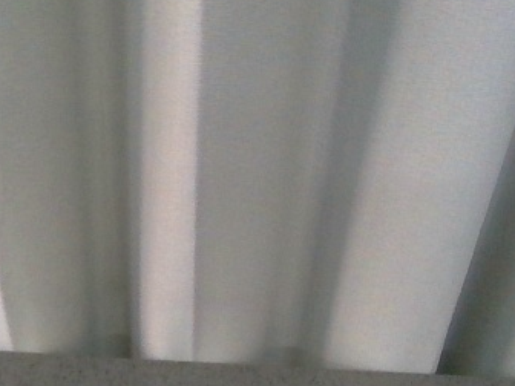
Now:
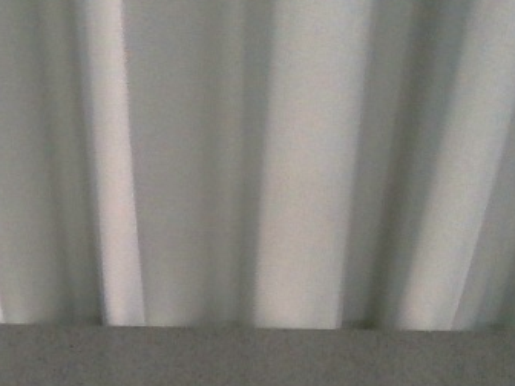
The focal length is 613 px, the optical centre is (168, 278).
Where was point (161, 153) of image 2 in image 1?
[233, 149]
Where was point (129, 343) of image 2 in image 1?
out of view
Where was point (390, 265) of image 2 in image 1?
[503, 296]
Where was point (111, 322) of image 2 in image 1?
[148, 356]
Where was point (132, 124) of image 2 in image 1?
[200, 109]
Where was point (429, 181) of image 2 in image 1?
out of view
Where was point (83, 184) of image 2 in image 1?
[121, 183]
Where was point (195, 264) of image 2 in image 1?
[260, 288]
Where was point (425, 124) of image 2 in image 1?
out of view
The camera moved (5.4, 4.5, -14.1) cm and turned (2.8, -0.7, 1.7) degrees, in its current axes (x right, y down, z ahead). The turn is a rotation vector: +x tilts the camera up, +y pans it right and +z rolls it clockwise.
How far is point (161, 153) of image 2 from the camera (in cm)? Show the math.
Match in image 1: (233, 149)
Lens distortion: small
Without the rotation = (233, 149) rotated by (-2.8, 0.7, -1.7) degrees = (237, 178)
Disparity in x = 237 - 161 = 76 px
Pixels from centre = 237 - 168 = 69 px
Depth = (focal length × move right - pixels from centre × move ahead) / disparity = (613 × 5.4 - 69 × (-14.1)) / 76 = (3310.2 - (-972.9)) / 76 = 4283.1 / 76 = 56.4 cm
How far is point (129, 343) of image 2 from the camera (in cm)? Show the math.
Match in image 1: out of view, so can't triangulate
Depth ≈ 63.2 cm
